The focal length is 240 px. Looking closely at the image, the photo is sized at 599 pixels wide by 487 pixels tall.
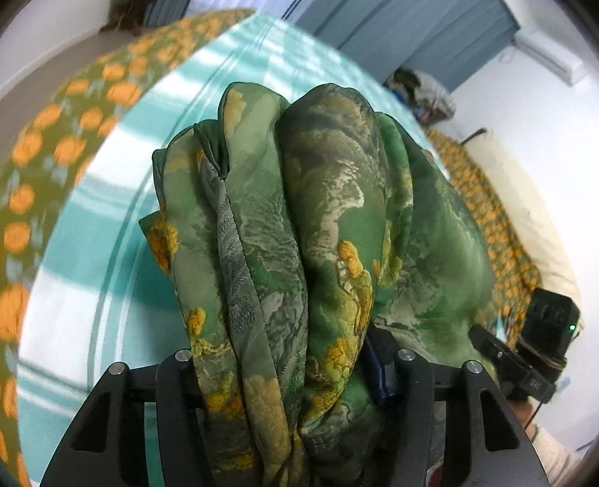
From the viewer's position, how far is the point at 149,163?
0.187 meters

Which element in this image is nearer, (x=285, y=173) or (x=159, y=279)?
(x=285, y=173)

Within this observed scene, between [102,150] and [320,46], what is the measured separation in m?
1.306

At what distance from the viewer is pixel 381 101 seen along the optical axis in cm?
100.5

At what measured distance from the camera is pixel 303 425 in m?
0.060

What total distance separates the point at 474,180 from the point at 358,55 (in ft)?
4.729

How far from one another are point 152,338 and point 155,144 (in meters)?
0.182

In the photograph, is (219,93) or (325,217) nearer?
(325,217)

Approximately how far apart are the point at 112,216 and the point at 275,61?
0.556 m

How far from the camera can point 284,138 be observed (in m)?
0.086

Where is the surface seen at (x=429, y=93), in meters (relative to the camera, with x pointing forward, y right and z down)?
(1.749, 1.259, -1.437)

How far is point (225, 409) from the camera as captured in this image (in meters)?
0.057

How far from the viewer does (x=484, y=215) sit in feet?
3.286

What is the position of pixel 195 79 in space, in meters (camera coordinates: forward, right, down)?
(0.278, -0.154, -0.248)

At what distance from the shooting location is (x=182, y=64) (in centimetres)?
27.9

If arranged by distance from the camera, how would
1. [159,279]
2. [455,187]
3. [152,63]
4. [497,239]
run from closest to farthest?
1. [159,279]
2. [152,63]
3. [497,239]
4. [455,187]

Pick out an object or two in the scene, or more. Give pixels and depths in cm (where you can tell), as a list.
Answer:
- orange-flowered sheet [31, 151]
- green patterned garment [296, 230]: 7.7 cm

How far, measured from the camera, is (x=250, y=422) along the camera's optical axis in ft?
0.182
